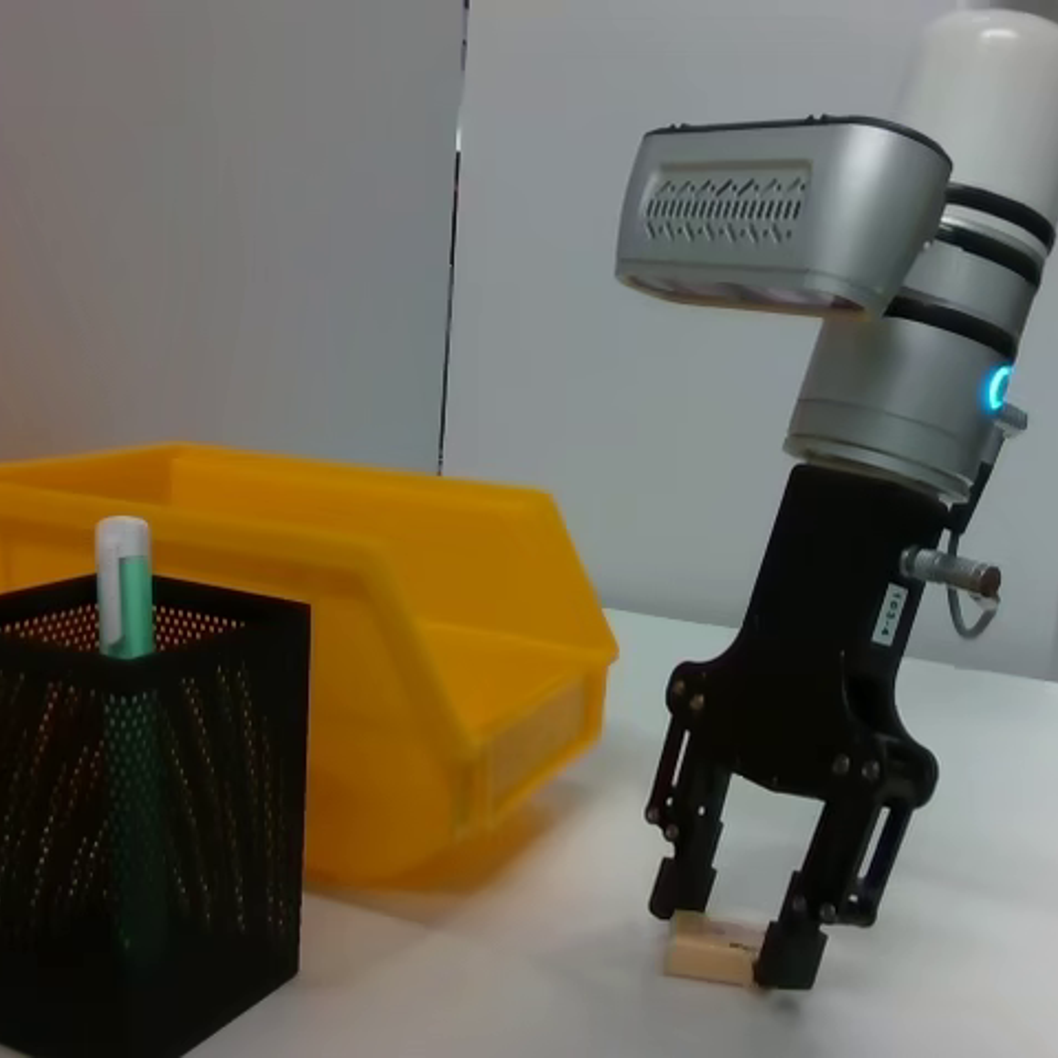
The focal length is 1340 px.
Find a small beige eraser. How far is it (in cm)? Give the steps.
Pixel: (708, 955)
Edges: (665, 942), (757, 955)
Span in the image = √((757 - 665)² + (955 - 942)²) = 93 px
Real span ≈ 2.7 cm
Distance from the camera = focal length · real span / span in the image = 1340 · 2.7 / 93 = 38.9 cm
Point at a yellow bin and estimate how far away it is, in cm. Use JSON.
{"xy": [391, 642], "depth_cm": 41.7}
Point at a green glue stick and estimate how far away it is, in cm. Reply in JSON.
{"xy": [124, 609], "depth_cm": 38.3}
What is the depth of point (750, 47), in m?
0.812
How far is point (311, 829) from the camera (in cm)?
44.7
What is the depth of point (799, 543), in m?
0.380
